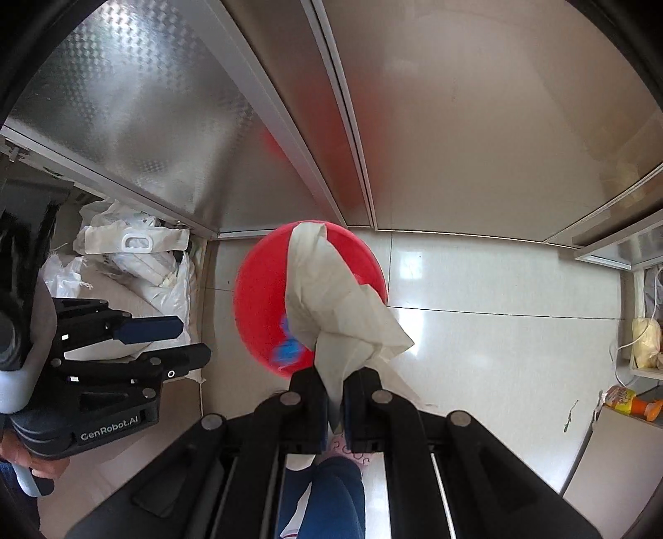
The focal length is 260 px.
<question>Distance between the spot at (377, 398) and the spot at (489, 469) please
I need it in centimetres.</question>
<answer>Best guess: 4.5 centimetres.</answer>
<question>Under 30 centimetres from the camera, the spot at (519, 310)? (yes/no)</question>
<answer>No</answer>
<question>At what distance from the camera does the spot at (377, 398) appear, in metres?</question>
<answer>About 0.077 metres.</answer>
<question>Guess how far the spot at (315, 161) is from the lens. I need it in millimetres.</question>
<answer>258 millimetres.</answer>
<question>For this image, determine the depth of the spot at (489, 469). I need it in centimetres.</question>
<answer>Estimated at 4.6 centimetres.</answer>
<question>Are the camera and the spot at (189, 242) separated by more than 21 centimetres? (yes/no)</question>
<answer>Yes</answer>
